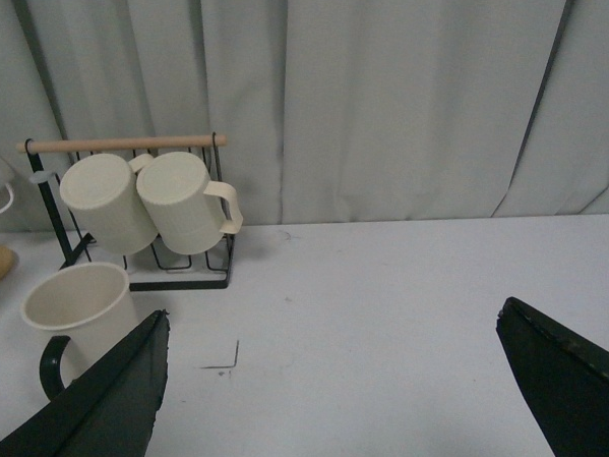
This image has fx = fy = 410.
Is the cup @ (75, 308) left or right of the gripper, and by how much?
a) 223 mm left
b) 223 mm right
a)
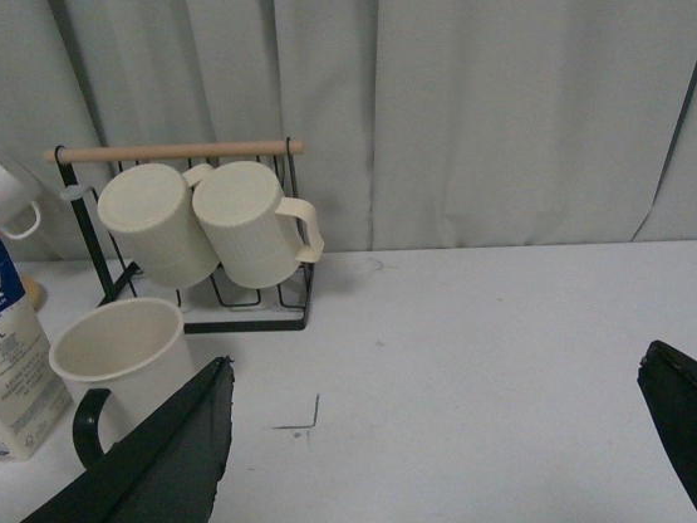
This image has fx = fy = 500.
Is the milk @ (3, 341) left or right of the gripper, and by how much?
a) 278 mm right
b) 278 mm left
b)
